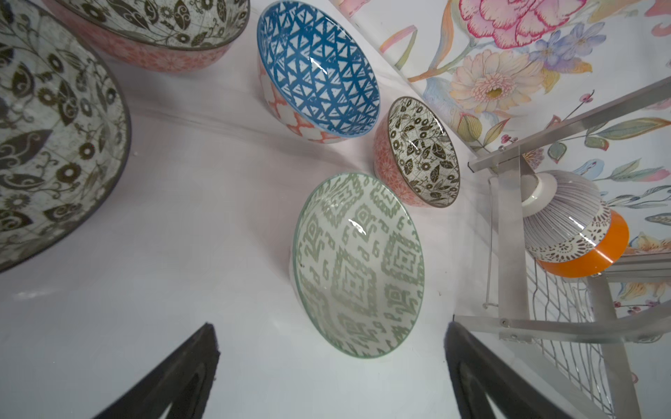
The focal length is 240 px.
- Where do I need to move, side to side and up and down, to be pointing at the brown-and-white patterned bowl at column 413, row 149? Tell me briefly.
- About 10.7cm right and 1.1cm up.
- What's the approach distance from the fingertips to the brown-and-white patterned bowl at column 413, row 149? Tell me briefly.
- The brown-and-white patterned bowl at column 413, row 149: 23.5cm.
